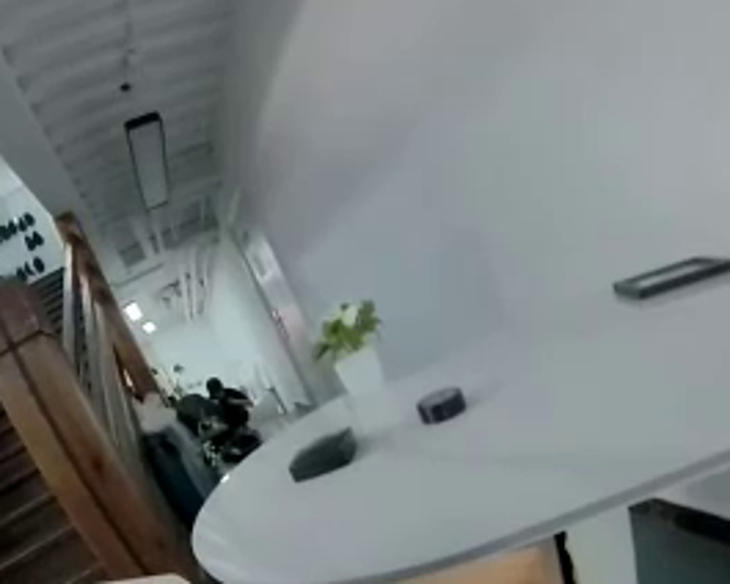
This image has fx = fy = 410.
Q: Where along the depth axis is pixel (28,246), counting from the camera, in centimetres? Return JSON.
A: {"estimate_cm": 501.2}
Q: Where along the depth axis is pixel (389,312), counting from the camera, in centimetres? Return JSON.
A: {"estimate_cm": 204.4}
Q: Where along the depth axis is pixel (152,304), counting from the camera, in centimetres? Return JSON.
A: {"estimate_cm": 403.8}
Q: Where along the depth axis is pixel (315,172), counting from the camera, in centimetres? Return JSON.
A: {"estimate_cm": 215.4}
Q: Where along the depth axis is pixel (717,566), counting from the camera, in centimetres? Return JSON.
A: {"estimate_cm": 76.4}
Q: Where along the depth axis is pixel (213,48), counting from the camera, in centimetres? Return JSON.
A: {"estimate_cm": 238.9}
